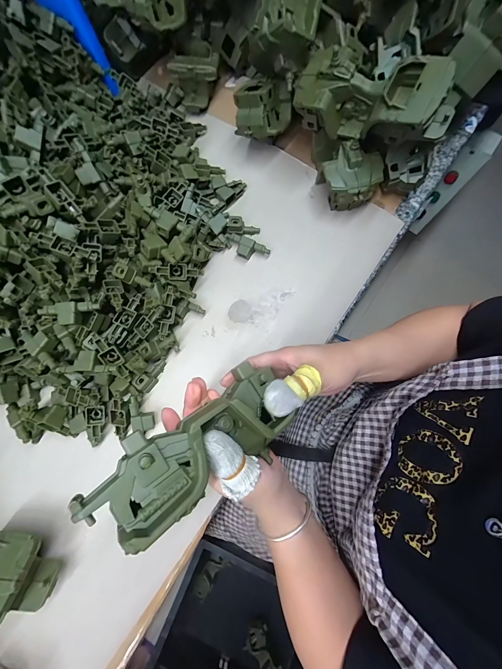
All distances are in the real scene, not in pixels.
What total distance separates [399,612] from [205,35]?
74.1cm

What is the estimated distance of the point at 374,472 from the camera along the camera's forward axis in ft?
1.01

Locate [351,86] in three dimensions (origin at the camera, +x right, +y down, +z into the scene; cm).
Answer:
(11.8, -29.0, 33.1)

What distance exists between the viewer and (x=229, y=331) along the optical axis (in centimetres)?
37.4

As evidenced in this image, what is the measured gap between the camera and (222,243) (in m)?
0.40

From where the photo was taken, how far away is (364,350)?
280mm

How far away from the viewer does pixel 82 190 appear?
34.7 centimetres

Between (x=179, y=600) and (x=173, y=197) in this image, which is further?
(x=179, y=600)

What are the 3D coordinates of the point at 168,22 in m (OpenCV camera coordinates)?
(-0.112, -0.420, 0.387)

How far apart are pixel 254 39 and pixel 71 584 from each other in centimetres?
68.4

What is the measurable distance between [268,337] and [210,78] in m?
0.41

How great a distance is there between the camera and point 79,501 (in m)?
0.18

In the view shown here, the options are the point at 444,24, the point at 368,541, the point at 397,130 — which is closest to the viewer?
the point at 368,541

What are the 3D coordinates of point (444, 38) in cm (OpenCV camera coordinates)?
(28.4, -43.3, 41.6)

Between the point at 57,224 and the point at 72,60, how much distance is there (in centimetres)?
29.4

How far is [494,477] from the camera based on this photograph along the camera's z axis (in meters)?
0.18

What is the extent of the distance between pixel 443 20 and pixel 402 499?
2.121 ft

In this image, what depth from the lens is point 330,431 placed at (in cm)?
44.0

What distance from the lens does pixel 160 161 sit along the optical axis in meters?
0.40

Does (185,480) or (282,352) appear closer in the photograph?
(185,480)

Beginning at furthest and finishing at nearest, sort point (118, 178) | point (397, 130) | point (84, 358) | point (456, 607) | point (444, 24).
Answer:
point (444, 24), point (118, 178), point (397, 130), point (84, 358), point (456, 607)

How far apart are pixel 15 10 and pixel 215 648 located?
5.159 feet

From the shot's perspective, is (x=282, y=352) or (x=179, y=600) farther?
(x=179, y=600)
